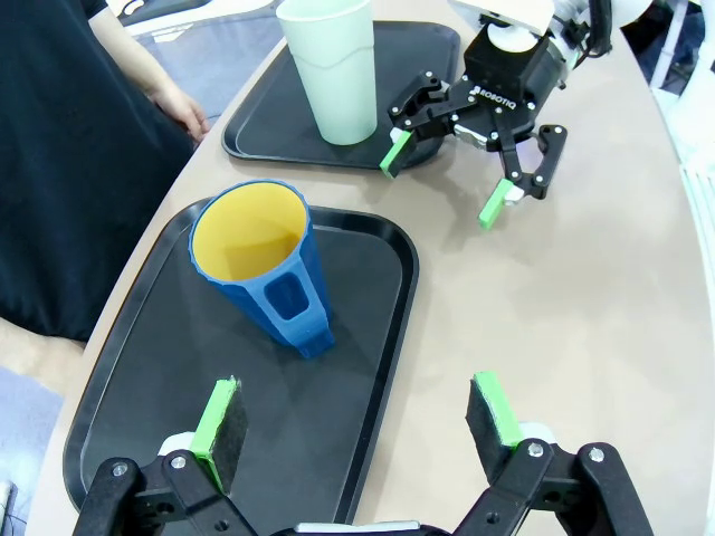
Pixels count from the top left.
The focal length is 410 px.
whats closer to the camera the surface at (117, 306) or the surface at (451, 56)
The surface at (117, 306)
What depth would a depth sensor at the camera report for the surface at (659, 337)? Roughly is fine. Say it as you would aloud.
Twenty-eight centimetres
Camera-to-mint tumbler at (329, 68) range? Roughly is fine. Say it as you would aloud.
Thirty-four centimetres
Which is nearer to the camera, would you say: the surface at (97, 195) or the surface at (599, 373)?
The surface at (599, 373)
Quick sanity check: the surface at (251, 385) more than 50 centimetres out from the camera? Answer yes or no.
No
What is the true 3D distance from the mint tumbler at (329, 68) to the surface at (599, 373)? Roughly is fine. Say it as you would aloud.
Thirty-five centimetres
